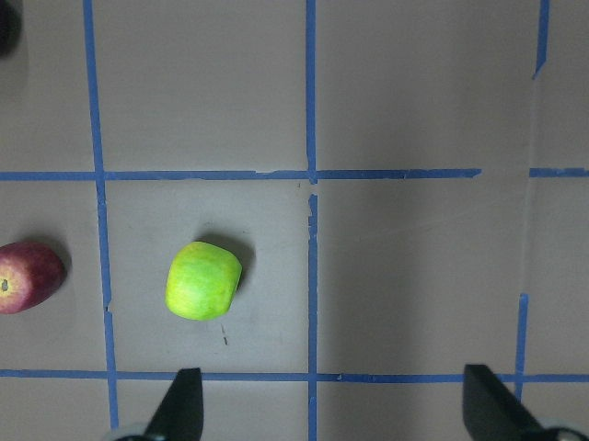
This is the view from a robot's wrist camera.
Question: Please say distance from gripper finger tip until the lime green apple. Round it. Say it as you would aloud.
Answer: twenty-seven centimetres

